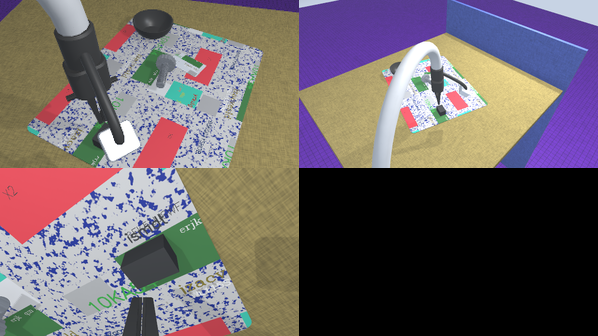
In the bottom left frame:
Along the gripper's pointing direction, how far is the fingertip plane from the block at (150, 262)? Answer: 0.024 m
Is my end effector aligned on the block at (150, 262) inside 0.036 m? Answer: yes
